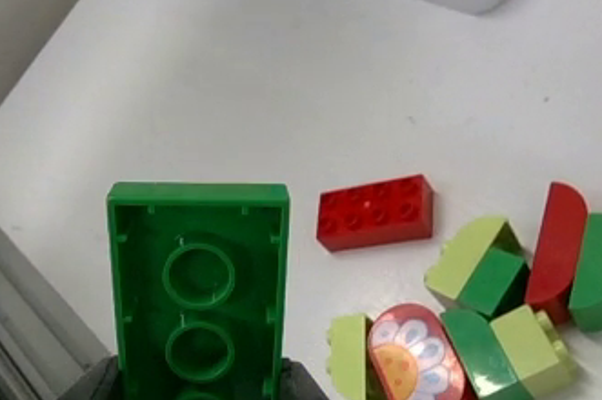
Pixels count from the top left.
> Taking the top-left corner as the origin, which would have the minimum y pixel coordinate, the small green lego at (199, 250) or the yellow-green lego at (530, 340)?
the small green lego
> The small green lego at (199, 250) lands on which side, left or right, if the image is flipped side-to-side?
right
> Suppose the small green lego at (199, 250) was accidentally set down in the red lego at (377, 213)'s spot. To return it, should it go right or left in this view?
left
> Drag the yellow-green lego at (530, 340) horizontally toward the nearest side edge of the frame. Which of its sides is at the front, right or left?
right
> Is it false that the small green lego at (199, 250) is closer to the camera than the yellow-green lego at (530, 340)?
no
> If you spun the picture half a turn, which of the yellow-green lego at (530, 340) or the small green lego at (199, 250) would sit lower in the frame?
the small green lego
